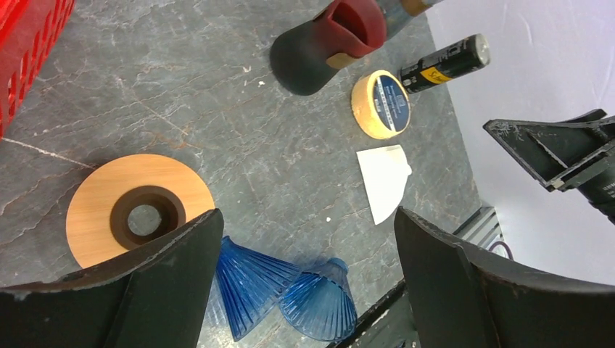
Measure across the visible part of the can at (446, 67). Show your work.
Physical size ≈ 5.3 cm
Opposite edges: (439, 50), (451, 78)
Apparent size = √((451 - 439)² + (78 - 50)²) = 30 px
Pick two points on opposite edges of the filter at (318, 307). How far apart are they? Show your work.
Physical size ≈ 8.1 cm
Opposite edges: (289, 322), (349, 292)
Apparent size = √((349 - 289)² + (322 - 292)²) = 67 px
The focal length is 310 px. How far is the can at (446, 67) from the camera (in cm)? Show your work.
Distance from the camera = focal length · physical size / apparent size = 310 · 5.3 / 30 = 54.8 cm
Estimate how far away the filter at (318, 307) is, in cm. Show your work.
Distance from the camera = focal length · physical size / apparent size = 310 · 8.1 / 67 = 37.5 cm
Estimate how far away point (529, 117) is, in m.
0.655
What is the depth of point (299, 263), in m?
0.399
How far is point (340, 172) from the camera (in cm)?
46.7
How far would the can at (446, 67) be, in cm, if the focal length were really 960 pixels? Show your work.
Distance from the camera = focal length · physical size / apparent size = 960 · 5.3 / 30 = 169.6 cm
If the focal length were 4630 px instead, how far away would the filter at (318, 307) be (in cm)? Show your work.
Distance from the camera = focal length · physical size / apparent size = 4630 · 8.1 / 67 = 559.7 cm
